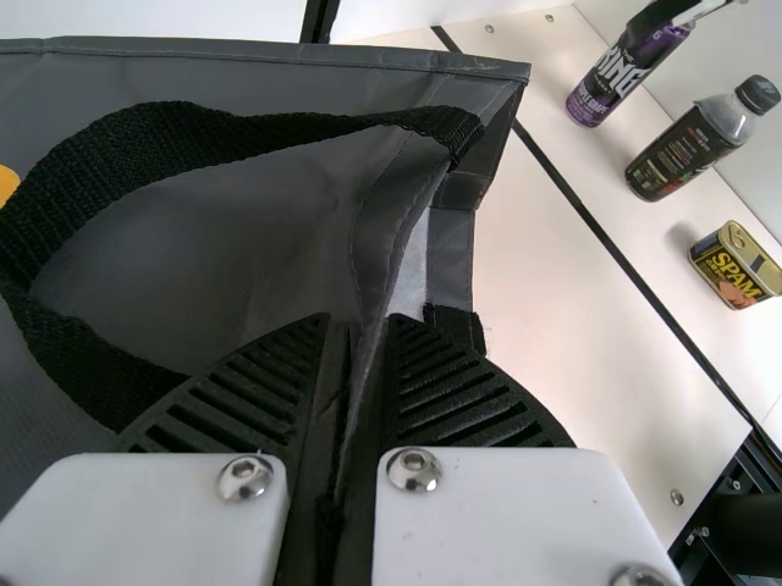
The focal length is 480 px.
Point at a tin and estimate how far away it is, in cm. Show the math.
Location: (728, 259)
Edge pixels: (709, 236), (765, 299)
Apparent size = sqrt((765 - 709)^2 + (299 - 236)^2) = 84 px
Physical size: about 9.2 cm
Distance from the camera = focal length * physical size / apparent size = 480 * 9.2 / 84 = 52.6 cm
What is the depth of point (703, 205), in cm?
64.3
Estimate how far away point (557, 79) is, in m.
0.651
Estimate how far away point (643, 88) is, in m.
0.721
